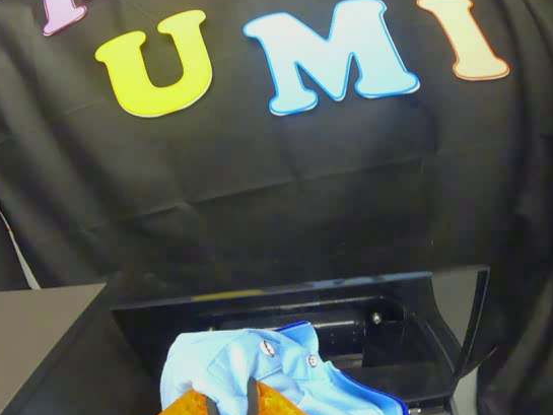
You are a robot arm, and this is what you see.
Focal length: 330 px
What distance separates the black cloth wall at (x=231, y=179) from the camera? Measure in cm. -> 83.8 centimetres
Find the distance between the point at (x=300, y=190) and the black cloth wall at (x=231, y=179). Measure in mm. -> 177 millimetres
